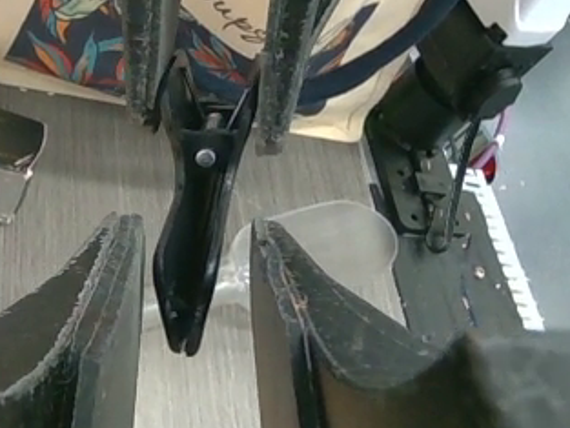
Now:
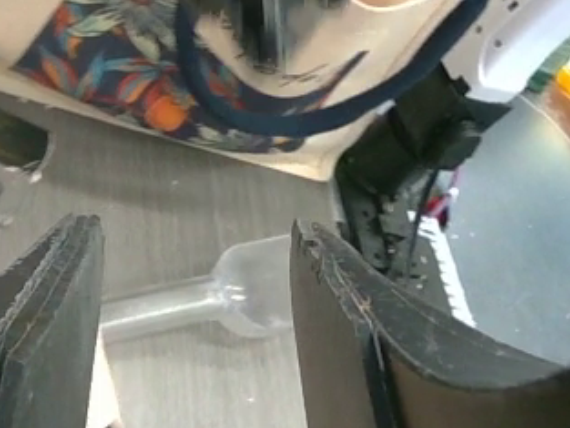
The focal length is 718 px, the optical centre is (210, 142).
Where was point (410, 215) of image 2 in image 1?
[452, 169]
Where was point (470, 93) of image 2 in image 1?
[507, 40]
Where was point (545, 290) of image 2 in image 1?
out of view
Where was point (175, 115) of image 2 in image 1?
hidden
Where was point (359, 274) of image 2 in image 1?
on the gripper
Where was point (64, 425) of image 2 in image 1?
on the gripper
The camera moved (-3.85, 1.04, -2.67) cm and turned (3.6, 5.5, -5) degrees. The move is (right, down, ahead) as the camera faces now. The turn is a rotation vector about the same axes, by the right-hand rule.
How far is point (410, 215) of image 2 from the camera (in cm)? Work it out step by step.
Same point in image 1: (452, 169)
Lens distortion: small
With the camera's turn undone = (452, 169) rotated by (-3.6, -5.5, 5) degrees = (373, 231)
Parallax in x = 373 - 410 = -37 px
Pixels from centre = 373 - 210 = 163 px
Depth = (focal length * move right - pixels from centre * move ahead) / parallax = (718 * (-3.85) - 163 * (-2.67)) / (-37) = (-2764.3 - (-435.21)) / (-37) = -2329.09 / (-37) = 62.9 cm
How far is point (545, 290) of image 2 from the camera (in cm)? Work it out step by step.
Same point in image 1: out of view, so can't triangulate
Depth by eye ≈ 69.7 cm
